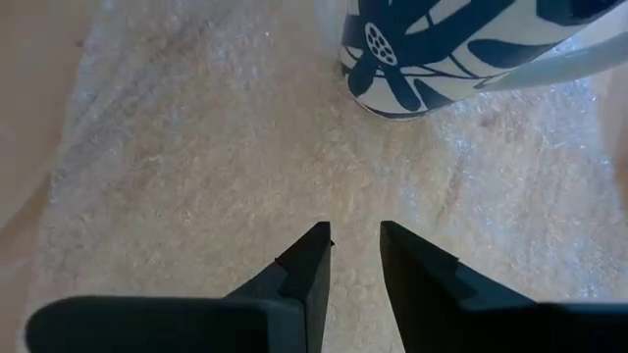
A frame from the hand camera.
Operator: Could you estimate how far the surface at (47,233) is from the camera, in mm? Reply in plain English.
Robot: The distance between the lens and the surface at (47,233) is 129 mm.
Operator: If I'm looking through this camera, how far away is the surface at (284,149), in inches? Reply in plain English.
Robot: The surface at (284,149) sits 6.4 in from the camera.
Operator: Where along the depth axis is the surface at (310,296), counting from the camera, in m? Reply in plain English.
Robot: The z-distance from the camera to the surface at (310,296) is 0.065 m.
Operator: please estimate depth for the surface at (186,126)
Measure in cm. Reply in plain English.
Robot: Relative to the camera, the surface at (186,126) sits at a depth of 15.3 cm.
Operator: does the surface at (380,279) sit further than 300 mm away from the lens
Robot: No
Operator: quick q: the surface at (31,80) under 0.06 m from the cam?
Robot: No
